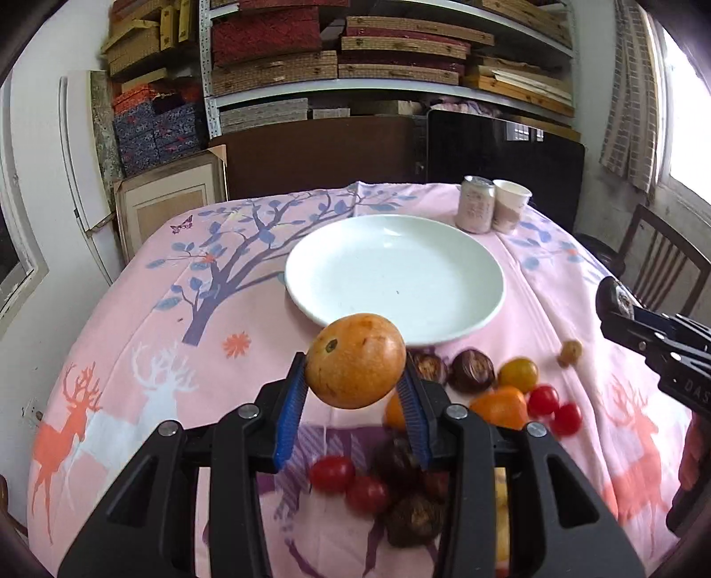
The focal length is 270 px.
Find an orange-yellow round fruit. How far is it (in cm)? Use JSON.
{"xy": [356, 360], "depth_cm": 9.5}
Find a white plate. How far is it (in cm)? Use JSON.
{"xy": [396, 275], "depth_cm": 33.2}
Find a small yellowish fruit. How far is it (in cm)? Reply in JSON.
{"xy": [570, 352], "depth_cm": 20.6}
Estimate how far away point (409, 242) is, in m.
0.387
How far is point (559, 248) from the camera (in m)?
0.372
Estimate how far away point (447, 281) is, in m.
0.322
